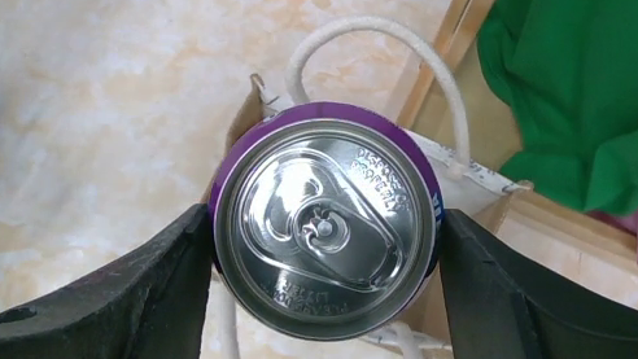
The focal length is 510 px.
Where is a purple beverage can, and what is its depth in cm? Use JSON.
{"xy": [327, 208], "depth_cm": 12.6}
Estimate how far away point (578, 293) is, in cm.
8.3
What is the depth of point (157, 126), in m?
0.515
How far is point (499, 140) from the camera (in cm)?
53.4
